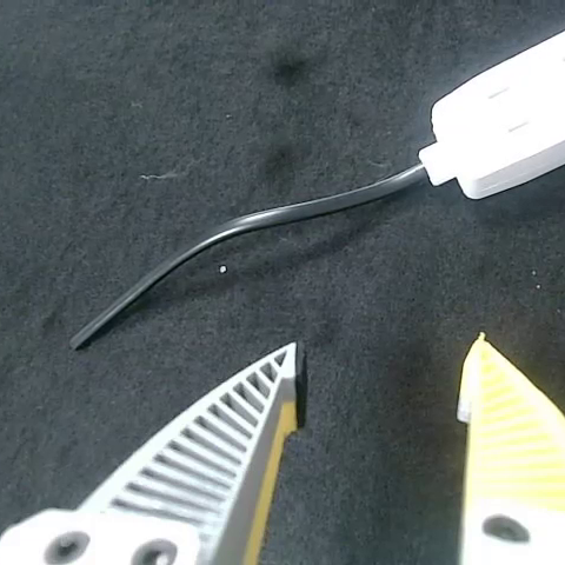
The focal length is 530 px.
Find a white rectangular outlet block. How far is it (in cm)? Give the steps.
Position in the image: (534, 108)
Opposite edges: (500, 64), (552, 168)
Apparent size = √((552 - 500)² + (168 - 64)²) = 116 px
Real size ≈ 3.3 cm
Depth = focal length · real size / apparent size = 530 · 3.3 / 116 = 15.1 cm
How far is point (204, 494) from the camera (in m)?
0.084
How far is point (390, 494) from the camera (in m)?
0.147
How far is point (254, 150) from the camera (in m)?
0.189
